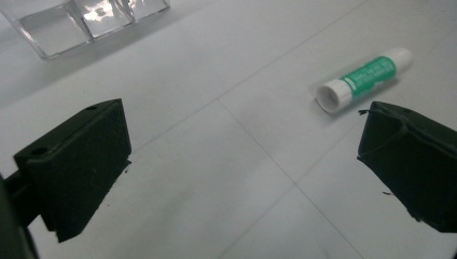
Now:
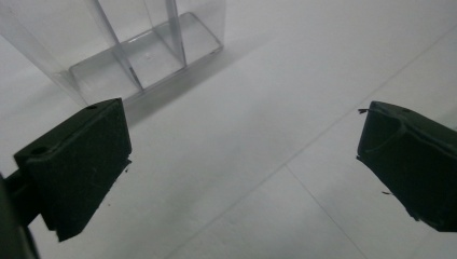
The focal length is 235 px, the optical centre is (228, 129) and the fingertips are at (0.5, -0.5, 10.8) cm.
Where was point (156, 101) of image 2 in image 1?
[106, 50]
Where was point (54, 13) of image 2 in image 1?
out of view
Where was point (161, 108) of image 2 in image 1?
[109, 54]
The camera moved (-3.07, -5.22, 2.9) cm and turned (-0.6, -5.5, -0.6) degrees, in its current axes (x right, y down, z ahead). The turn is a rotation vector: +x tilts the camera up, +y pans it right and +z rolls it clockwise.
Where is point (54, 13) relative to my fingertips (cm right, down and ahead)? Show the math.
In image 1: out of view, so can't triangulate
Depth by eye ≈ 14.3 cm
Right of the camera ≈ -10.7 cm
Down from the camera ≈ -7.2 cm
Offset = (right, down, depth) − fingertips = (-10.7, -7.2, 14.3) − (0.5, -0.5, 10.8) = (-11.2, -6.7, 3.5) cm
If I closed now, would that point be between the fingertips? no
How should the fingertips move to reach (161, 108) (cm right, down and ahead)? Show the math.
In image 1: (109, 54)
Lens distortion: small
Without the rotation = (109, 54) rotated by (0.6, 5.5, 0.6) degrees = (137, 53)
Shift in y = 53 − 108 = -55 px
Pixels from centre = 53 − 129 = -76 px
Depth = (focal length × move down − pixels from centre × move ahead) / shift = (235 × (-5.22) − (-76) × 2.9) / (-55) = (-1226.7 − (-220.4)) / (-55) = -1006.3 / (-55) = 18.3 cm
Right of the camera = (x − centre x) × depth / focal length = (161 − 228) × 18.3 / 235 = -5.2 cm
Down from the camera = (y − centre y) × depth / focal length = (108 − 129) × 18.3 / 235 = -1.6 cm
Offset = (right, down, depth) − fingertips = (-5.2, -1.6, 18.3) − (0.5, -0.5, 10.8) = (-5.7, -1.1, 7.5) cm
If I closed now, would that point be between the fingertips? no
